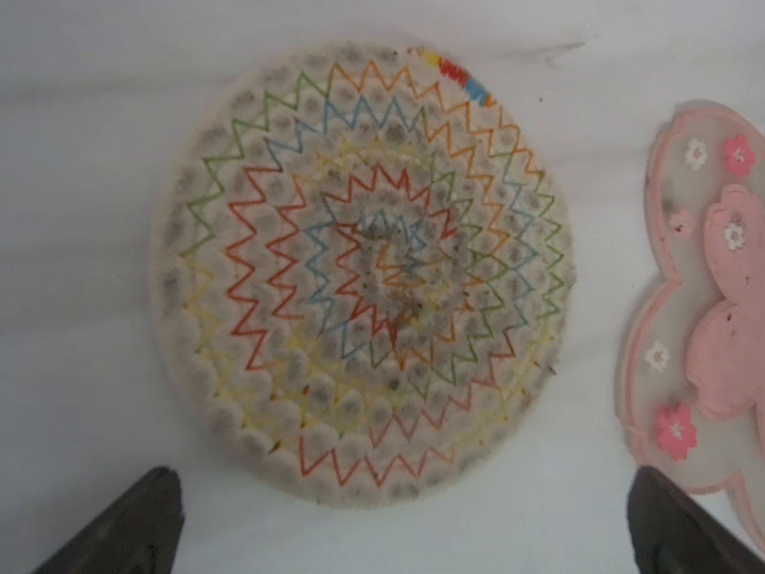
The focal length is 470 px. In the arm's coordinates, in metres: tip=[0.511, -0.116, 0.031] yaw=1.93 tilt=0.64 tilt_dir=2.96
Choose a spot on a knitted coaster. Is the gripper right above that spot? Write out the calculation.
Knitted coaster: pixel (363, 273)
Where the gripper would land: (372, 465)
Offset right in the image: about -0.002 m
Offset up in the image: about 0.042 m
Image right, in the arm's axes = (cos(yaw), sin(yaw)) = (cos(1.93), sin(1.93)) = (-0.352, 0.936)
Image up, in the arm's axes = (-sin(yaw), cos(yaw)) = (-0.936, -0.352)
Move = offset right * image right + offset up * image up = -0.002 * (-0.352, 0.936) + 0.042 * (-0.936, -0.352) = (-0.039, -0.017) m
New position = tip + move = (0.511, -0.116) + (-0.039, -0.017) = (0.472, -0.133) m
Length of the move = sqrt((-0.039)^2 + (-0.017)^2) = 0.043 m
Lined up (within 0.02 m)? 0.043 >= 0.02, so no
